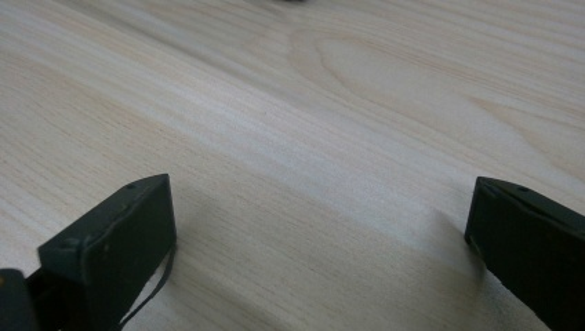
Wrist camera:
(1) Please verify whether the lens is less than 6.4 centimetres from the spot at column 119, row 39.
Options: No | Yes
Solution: No
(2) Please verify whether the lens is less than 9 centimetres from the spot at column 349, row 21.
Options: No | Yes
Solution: No
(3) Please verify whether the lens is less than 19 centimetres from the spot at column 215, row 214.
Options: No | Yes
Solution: Yes
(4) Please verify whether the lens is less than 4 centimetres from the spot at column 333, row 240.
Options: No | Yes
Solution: No
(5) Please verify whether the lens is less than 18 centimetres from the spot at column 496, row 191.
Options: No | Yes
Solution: Yes
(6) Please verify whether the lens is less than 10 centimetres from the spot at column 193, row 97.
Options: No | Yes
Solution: No
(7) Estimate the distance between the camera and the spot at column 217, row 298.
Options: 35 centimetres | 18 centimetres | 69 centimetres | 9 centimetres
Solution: 9 centimetres
